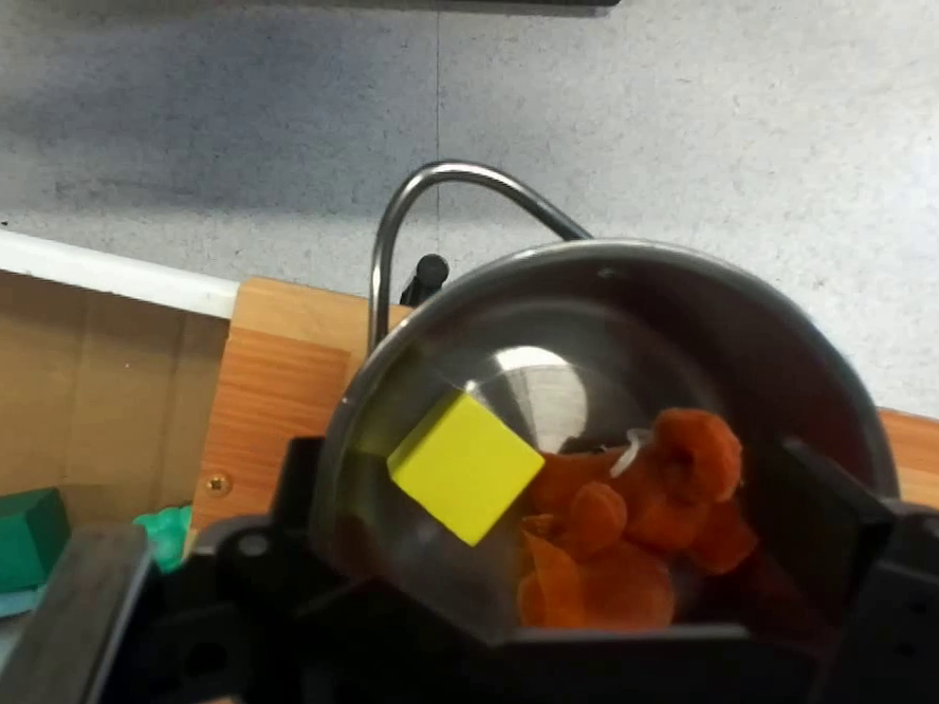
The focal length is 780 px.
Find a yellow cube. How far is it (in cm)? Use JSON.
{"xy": [463, 466], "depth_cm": 20.8}
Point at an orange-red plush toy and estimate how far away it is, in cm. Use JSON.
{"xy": [632, 505], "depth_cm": 20.7}
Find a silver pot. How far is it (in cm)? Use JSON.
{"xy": [594, 331], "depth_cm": 20.9}
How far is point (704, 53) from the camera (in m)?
0.803
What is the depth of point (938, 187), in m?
0.821
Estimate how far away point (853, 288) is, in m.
0.826
